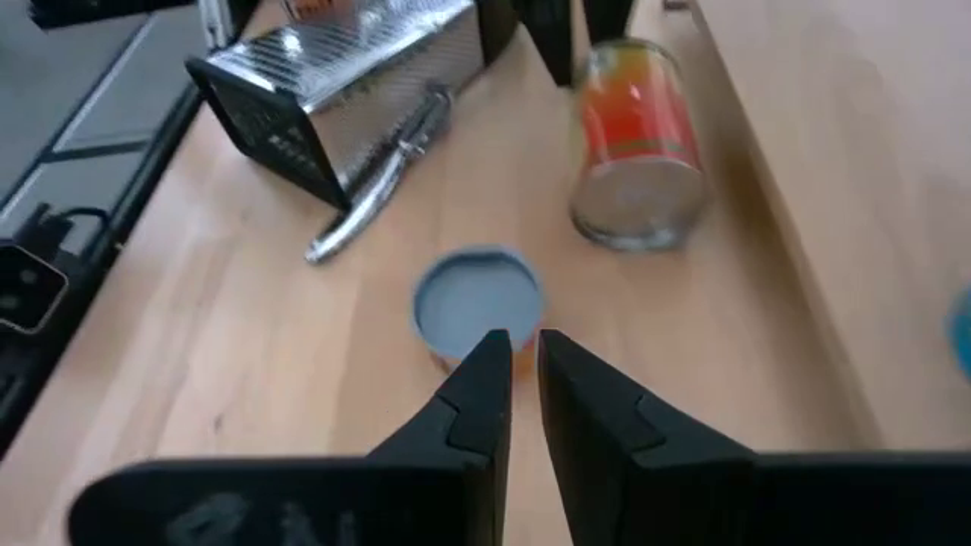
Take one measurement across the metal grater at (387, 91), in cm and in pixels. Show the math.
True span ~ 21.7 cm
Edge pixels: (237, 146), (501, 50)
Span in pixels = sqrt((501 - 237)**2 + (146 - 50)**2) = 281 px
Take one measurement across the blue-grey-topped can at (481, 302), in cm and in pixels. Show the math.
True span ~ 6.2 cm
Edge pixels: (414, 320), (540, 288)
Span in pixels = sqrt((540 - 414)**2 + (320 - 288)**2) = 130 px
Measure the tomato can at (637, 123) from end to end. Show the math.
True span ~ 11.4 cm
Edge pixels: (637, 40), (637, 249)
Span in pixels = 249 - 40 = 209 px
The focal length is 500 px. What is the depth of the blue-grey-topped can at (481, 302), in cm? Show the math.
Distance = focal length * true span / span in pixels = 500 * 6.2 / 130 = 23.8 cm
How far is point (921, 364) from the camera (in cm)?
17.0
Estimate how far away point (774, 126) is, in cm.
24.6
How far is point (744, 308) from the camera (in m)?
0.244
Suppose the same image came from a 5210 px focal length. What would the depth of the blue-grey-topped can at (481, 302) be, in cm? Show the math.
Distance = focal length * true span / span in pixels = 5210 * 6.2 / 130 = 248.5 cm
